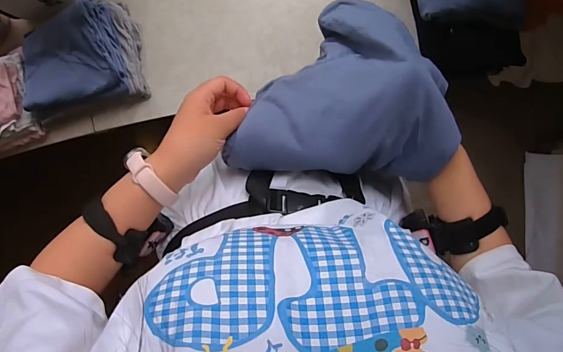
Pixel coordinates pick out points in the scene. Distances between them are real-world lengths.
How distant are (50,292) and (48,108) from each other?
60.3cm

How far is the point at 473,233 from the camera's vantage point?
1.159 ft

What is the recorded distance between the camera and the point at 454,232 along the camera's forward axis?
0.36 metres

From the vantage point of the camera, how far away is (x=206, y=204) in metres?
0.39

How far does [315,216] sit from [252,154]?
0.09 metres

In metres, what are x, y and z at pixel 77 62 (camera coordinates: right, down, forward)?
(-0.400, -0.233, 0.658)

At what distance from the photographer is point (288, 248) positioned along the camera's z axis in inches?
9.43

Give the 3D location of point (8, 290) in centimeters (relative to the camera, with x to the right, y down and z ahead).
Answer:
(-21.8, 9.1, 23.8)

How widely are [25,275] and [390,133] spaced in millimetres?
334

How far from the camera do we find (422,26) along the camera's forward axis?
2.439ft

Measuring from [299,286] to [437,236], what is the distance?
236 mm

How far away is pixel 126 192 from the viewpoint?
31.2cm

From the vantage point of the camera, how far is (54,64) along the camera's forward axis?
2.168 ft

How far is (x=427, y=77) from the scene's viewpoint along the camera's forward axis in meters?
0.31

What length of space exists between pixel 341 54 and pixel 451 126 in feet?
0.45

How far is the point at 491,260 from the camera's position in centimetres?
33.2

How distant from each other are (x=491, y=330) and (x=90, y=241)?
0.33 metres

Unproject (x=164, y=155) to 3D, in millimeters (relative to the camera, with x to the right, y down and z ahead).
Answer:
(-103, -19, 325)
